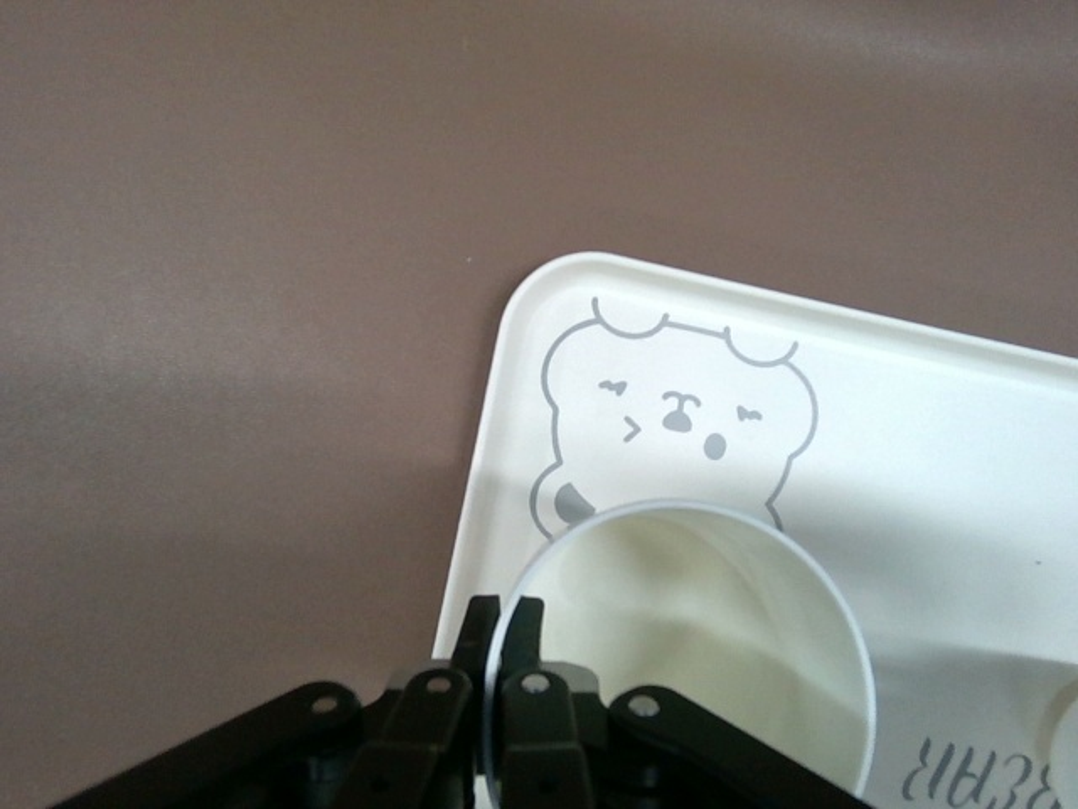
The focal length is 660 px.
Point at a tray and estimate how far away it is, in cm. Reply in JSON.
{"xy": [912, 450], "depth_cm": 24.3}
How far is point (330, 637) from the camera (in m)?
0.23
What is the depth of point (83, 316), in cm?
22.9
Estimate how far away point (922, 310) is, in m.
0.25
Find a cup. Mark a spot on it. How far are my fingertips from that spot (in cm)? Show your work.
Where the fingertips would meet: pixel (503, 658), depth ≈ 16.4 cm
Cup: pixel (686, 597), depth ≈ 19.5 cm
Forward = object depth - fingertip depth = 19.5 - 16.4 = 3.1 cm
Right of the fingertips ≈ 5.3 cm
Down from the fingertips ≈ -0.7 cm
Total distance = √(forward² + right² + down²) = √(3.1² + 5.3² + (-0.7)²) = 6.2 cm
